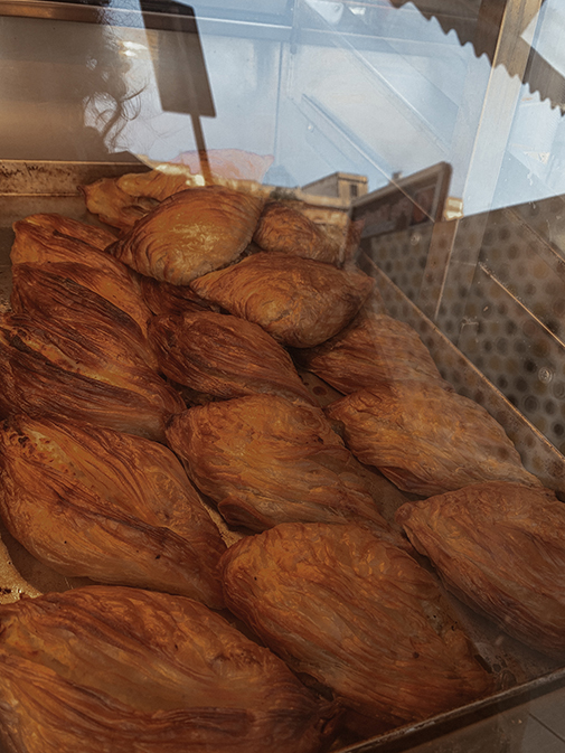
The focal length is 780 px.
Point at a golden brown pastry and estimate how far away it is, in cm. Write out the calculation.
Location: (354, 620)
Endpoints: (235, 544), (479, 696)
Size in pixels = sqrt((479 - 235)**2 + (696 - 544)**2) = 287 px
True size ~ 12.5 cm
Depth = focal length * true size / size in pixels = 780 * 12.5 / 287 = 34.0 cm
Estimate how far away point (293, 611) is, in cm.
34.2
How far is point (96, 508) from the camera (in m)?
0.38
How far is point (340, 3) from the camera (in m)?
0.41
